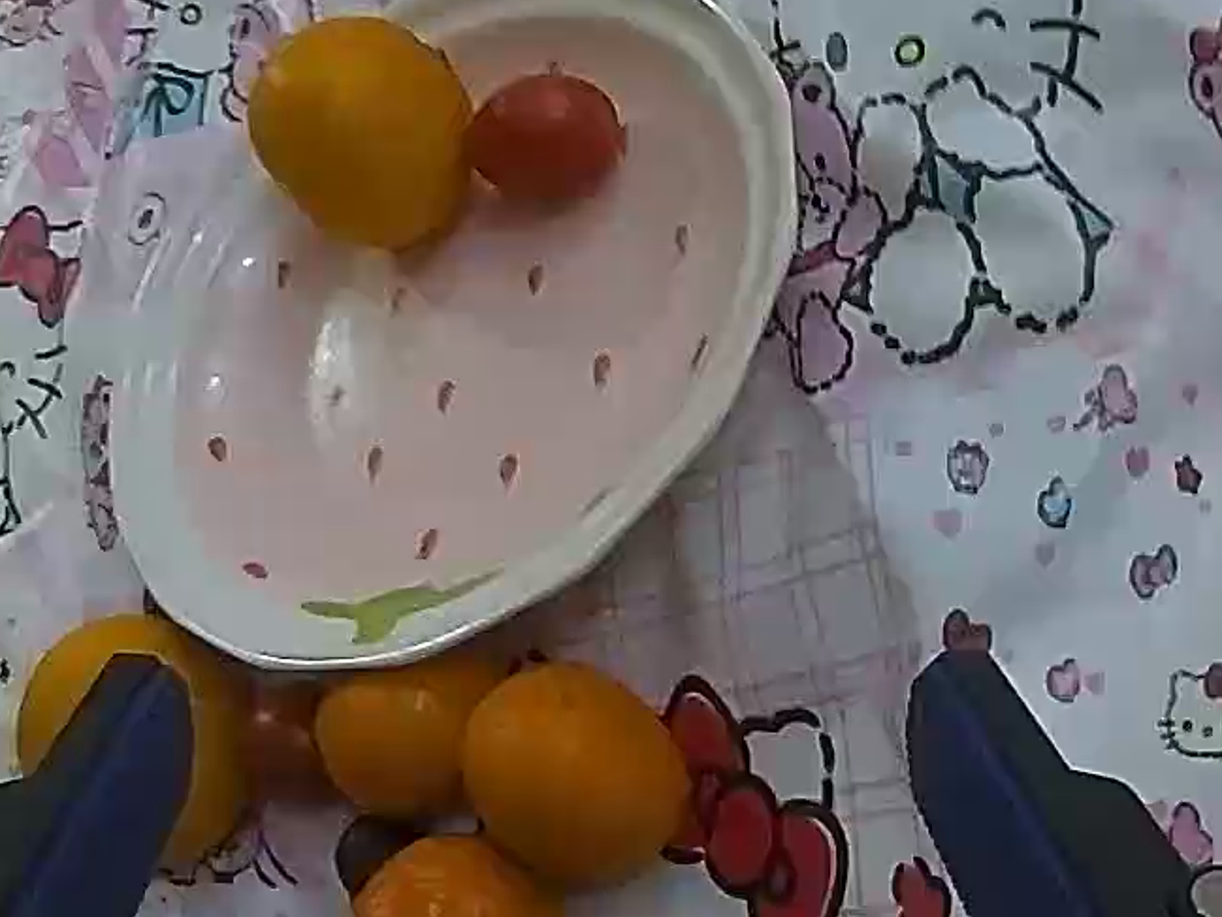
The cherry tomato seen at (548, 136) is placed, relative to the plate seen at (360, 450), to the right in this shot.
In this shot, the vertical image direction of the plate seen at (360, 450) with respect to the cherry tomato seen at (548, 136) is down.
